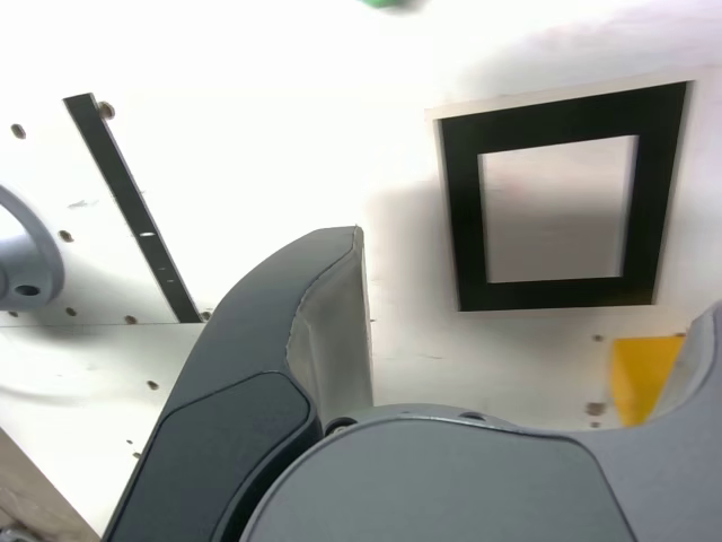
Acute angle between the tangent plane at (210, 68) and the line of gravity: 90 deg
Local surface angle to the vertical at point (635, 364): 2 deg
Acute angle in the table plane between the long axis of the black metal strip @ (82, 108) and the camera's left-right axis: 77 deg
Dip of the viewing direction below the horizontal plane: 55 deg
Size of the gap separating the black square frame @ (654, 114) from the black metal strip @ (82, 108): 6.7 in
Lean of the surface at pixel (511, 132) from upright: 90 deg
